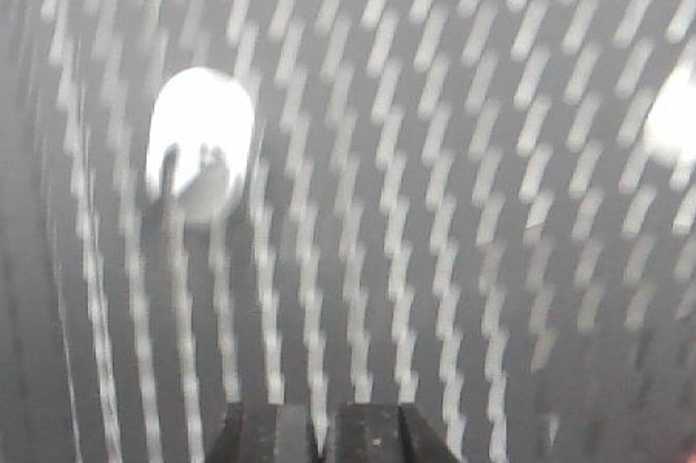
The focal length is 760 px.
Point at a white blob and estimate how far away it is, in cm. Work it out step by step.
Pixel: (199, 144)
Edges: (188, 223), (209, 70)
Size in the image = √((209 − 188)² + (223 − 70)²) = 154 px
Real size ≈ 5.6 cm
Depth = focal length × real size ÷ size in the image = 760 × 5.6 ÷ 154 = 27.6 cm
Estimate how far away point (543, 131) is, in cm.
26.4
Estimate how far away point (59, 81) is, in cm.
27.9
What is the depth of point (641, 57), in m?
0.258
